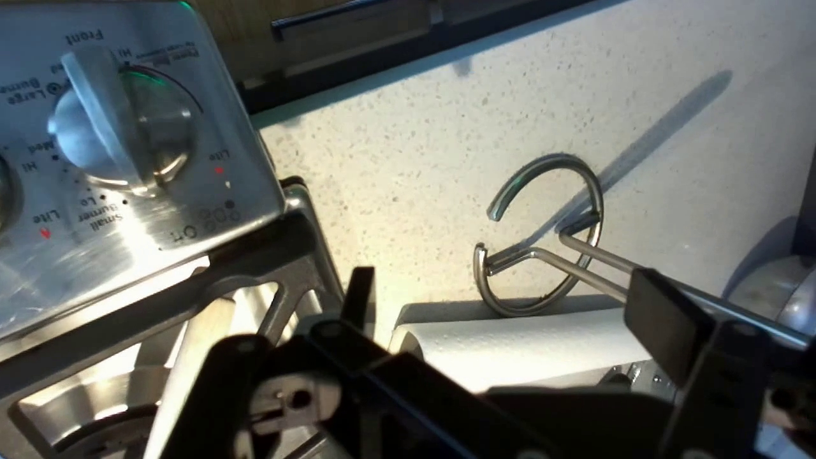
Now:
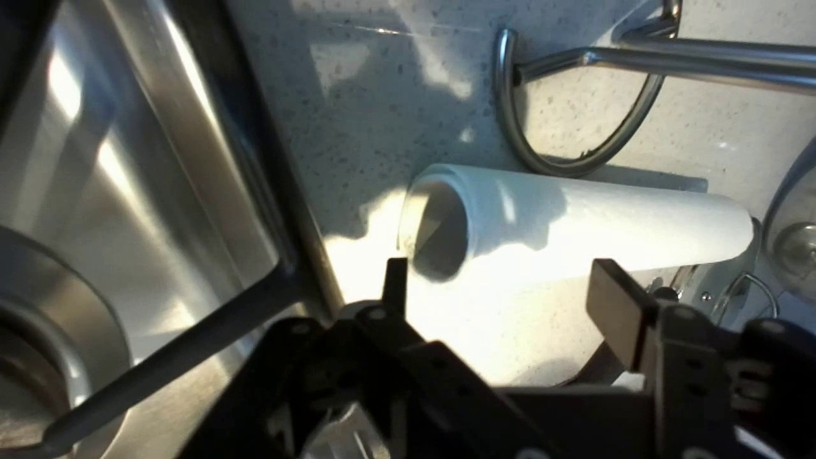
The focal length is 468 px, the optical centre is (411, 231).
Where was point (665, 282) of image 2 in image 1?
[623, 370]
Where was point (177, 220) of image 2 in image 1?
hidden
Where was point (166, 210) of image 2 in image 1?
hidden
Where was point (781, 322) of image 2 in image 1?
on the gripper
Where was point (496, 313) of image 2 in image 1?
hidden
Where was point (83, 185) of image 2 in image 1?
hidden
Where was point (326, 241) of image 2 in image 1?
hidden
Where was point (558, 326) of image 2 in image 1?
hidden
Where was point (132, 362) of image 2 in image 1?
hidden
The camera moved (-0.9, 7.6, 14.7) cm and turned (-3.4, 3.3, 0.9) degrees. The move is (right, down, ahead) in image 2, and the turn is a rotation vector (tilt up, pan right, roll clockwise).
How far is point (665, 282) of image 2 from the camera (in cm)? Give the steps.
In image 1: (623, 370)
Lens distortion: small
With the camera's turn undone = (623, 370) rotated by (3.4, -3.3, -0.9) degrees = (590, 334)
Disparity in x = 590 − 665 = -75 px
Pixels from centre = 590 − 411 = 179 px
Depth = (focal length × move right − pixels from centre × move ahead) ÷ disparity = (468 × (-0.9) − 179 × 14.7) ÷ (-75) = (-421.2 − 2631.3) ÷ (-75) = -3052.5 ÷ (-75) = 40.7 cm
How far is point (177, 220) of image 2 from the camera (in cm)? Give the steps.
In image 1: hidden, so can't triangulate
Depth by eye ≈ 16.6 cm
